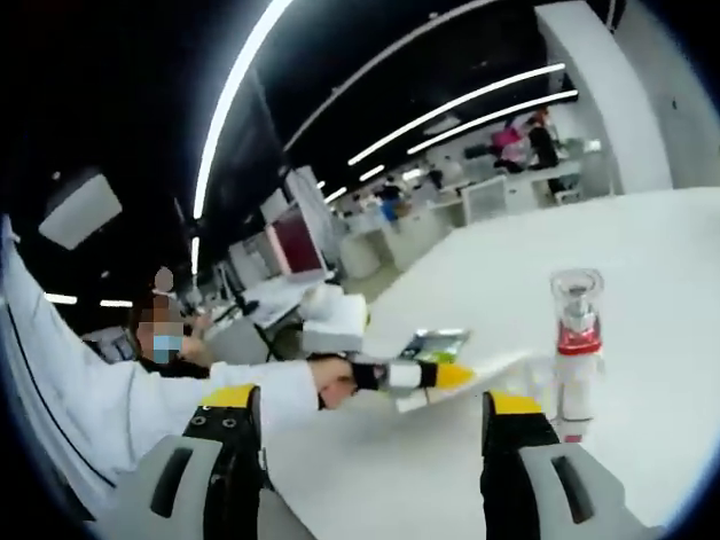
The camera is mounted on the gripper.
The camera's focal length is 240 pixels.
i need the depth for the surface at column 436, row 349
Use centimetres. Leave out the unit.
38
Quick one: depth of the tube at column 452, row 376 in centimetres? Leave out the unit.
22
What's the depth to the pump bottle at column 577, row 326 in centimetres? Leave out the unit.
11
Tell me if the surface at column 441, row 173 is beyond 260 cm from the camera. (Y/N)
Y.
Work out how far the surface at column 531, row 175 is from the camera's viewpoint. Use centimetres. Leave out the unit.
198
The surface at column 364, row 452 closer than the surface at column 359, row 417? (Y/N)
Y.
From this vantage point, how far off is the surface at column 499, row 428 in centimetres? Leave out the unit.
6
